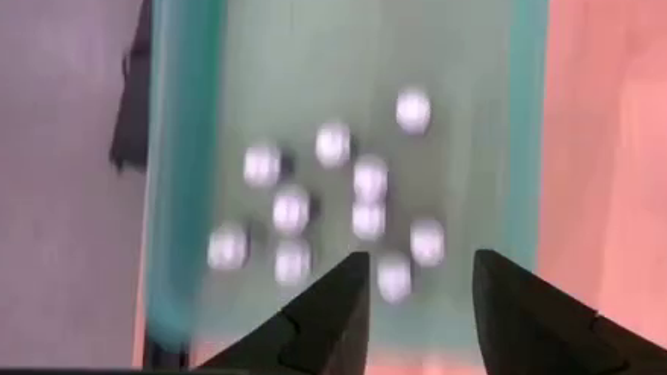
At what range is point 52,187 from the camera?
1287 mm

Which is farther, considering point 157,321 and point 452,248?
point 452,248

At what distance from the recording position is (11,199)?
1310 millimetres

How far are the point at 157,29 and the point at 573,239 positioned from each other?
0.25 meters

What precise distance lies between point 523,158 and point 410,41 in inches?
3.67

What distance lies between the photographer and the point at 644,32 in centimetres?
25.6

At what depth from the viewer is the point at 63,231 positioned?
1.29 meters

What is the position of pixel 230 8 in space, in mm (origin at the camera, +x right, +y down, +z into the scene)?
(-61, -107, 298)

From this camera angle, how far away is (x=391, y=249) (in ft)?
0.94

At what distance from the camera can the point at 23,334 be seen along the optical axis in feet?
4.32

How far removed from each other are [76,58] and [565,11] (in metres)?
1.28

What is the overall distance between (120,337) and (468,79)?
4.050 feet

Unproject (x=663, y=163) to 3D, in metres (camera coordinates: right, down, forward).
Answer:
(0.184, -0.014, 0.256)

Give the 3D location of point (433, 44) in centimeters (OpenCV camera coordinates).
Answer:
(5.8, -8.2, 27.8)

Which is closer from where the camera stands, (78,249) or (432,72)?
(432,72)

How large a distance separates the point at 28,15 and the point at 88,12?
0.536ft

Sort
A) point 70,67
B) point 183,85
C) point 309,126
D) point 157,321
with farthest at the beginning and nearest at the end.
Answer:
point 70,67
point 309,126
point 183,85
point 157,321

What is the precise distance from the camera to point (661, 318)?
259 millimetres

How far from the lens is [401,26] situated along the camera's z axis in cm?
28.1

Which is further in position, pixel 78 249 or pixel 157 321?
pixel 78 249

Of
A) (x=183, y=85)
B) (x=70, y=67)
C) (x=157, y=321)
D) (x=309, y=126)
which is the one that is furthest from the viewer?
(x=70, y=67)

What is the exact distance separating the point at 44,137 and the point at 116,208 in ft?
0.85

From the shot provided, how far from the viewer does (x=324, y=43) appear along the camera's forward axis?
290mm
